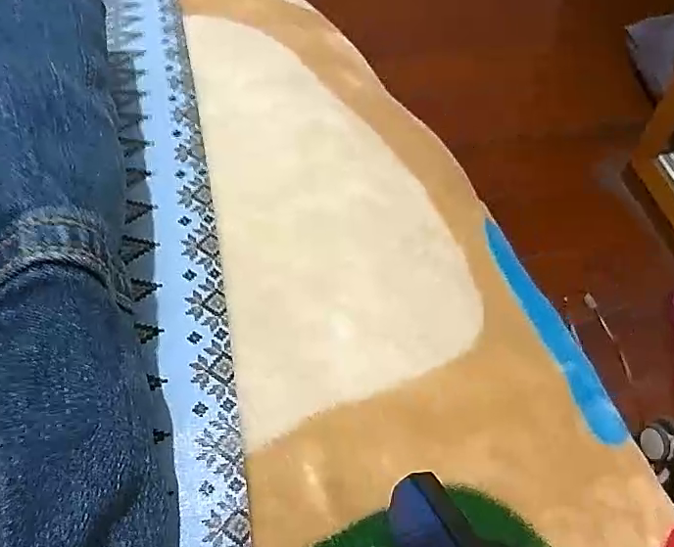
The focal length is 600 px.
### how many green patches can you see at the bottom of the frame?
Just one.

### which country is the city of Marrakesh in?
Marrakesh is in Morocco.

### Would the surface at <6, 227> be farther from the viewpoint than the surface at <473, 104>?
no

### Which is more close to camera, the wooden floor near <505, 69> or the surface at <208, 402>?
That's the surface at <208, 402>.

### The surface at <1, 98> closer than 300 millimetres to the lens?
yes

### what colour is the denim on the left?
The denim is blue.

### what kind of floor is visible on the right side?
It's a dark reddish-brown wooden floor.

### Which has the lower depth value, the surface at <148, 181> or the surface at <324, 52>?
The surface at <148, 181> is closer to the camera.

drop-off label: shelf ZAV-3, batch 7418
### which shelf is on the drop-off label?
Shelf ZAV-3

